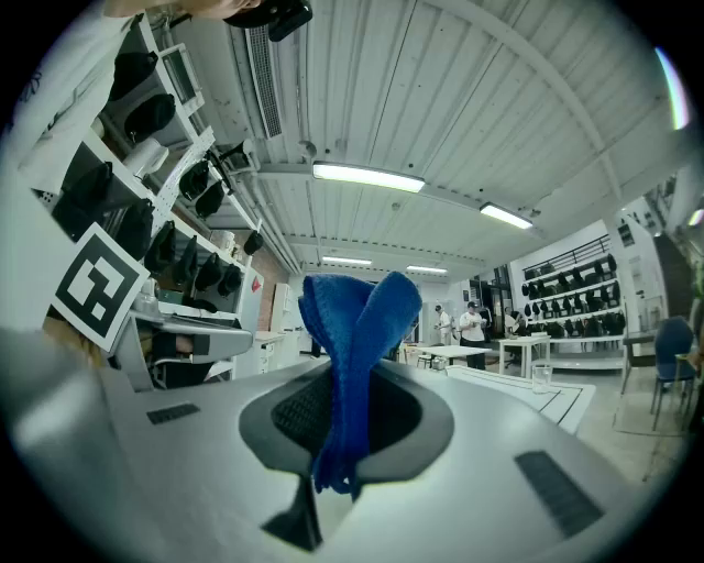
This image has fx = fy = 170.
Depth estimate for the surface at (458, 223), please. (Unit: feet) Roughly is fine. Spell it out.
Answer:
nine feet
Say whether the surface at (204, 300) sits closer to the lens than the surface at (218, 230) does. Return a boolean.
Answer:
true
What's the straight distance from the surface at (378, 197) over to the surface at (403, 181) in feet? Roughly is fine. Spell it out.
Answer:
three feet
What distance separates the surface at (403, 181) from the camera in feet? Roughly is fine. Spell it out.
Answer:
five feet
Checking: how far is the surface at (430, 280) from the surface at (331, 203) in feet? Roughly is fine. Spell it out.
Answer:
thirteen feet
